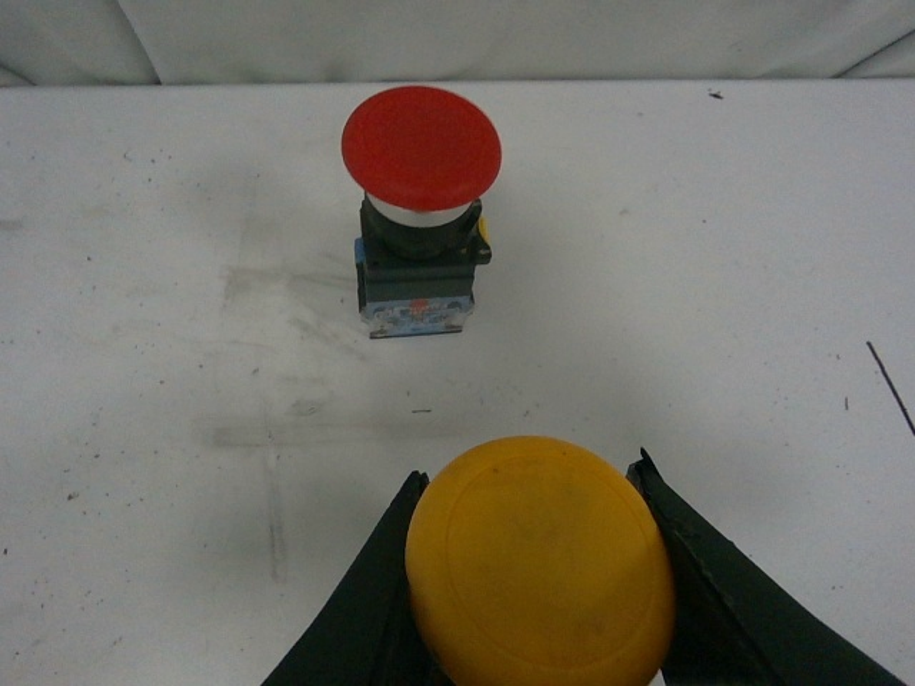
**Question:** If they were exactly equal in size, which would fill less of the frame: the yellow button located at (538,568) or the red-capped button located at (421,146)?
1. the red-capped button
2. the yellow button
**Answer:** 1

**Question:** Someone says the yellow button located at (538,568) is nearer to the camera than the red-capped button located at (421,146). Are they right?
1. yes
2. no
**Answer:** 1

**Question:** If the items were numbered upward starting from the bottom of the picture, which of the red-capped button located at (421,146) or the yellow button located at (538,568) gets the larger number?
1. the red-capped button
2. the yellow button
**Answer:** 1

